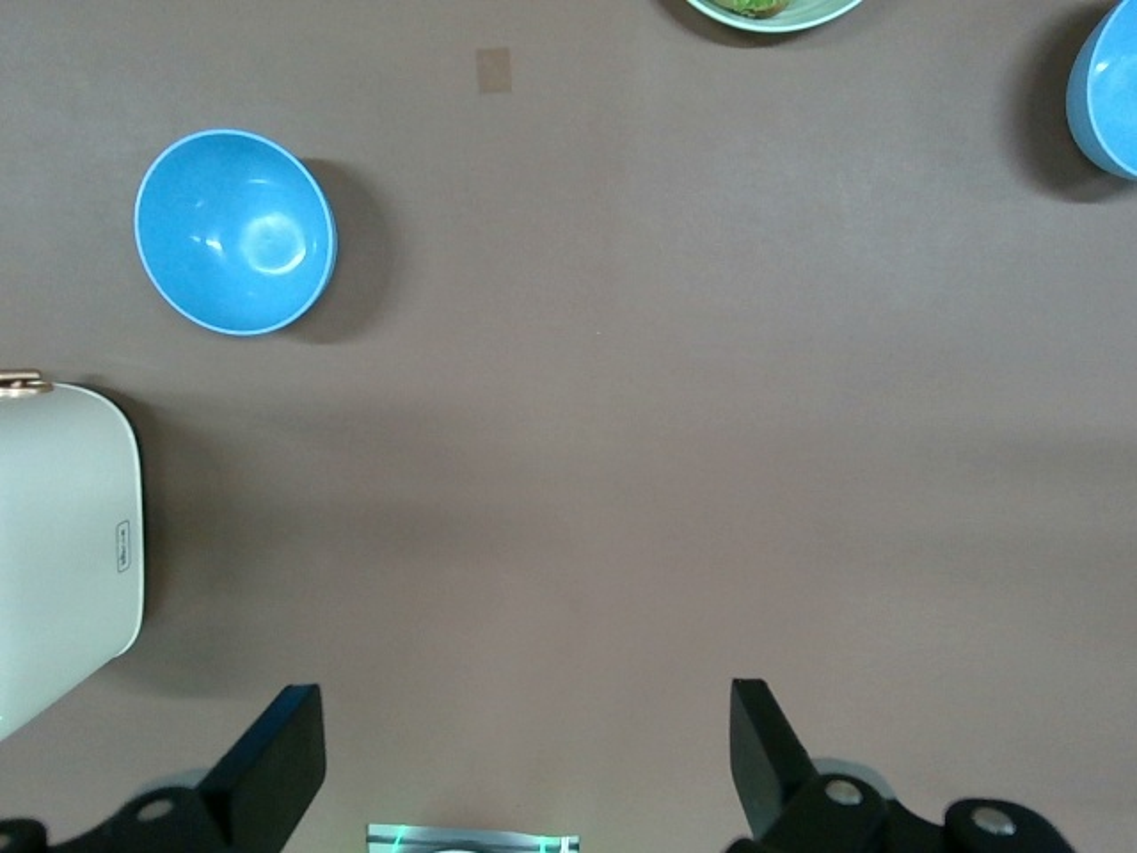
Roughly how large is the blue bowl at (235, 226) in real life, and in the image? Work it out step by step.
Physical size ≈ 13.2 cm
Edges: (166, 299), (300, 165)
Size in pixels = √((300 − 166)² + (299 − 165)²) = 190 px
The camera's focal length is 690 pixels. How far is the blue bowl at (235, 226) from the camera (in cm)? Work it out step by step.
Distance from the camera = focal length × physical size / size in pixels = 690 × 13.2 / 190 = 47.9 cm
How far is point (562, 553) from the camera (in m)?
0.567
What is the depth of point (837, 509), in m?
0.558
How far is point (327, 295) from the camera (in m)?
0.526
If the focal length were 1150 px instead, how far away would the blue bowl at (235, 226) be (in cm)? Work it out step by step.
Distance from the camera = focal length × physical size / size in pixels = 1150 × 13.2 / 190 = 79.9 cm
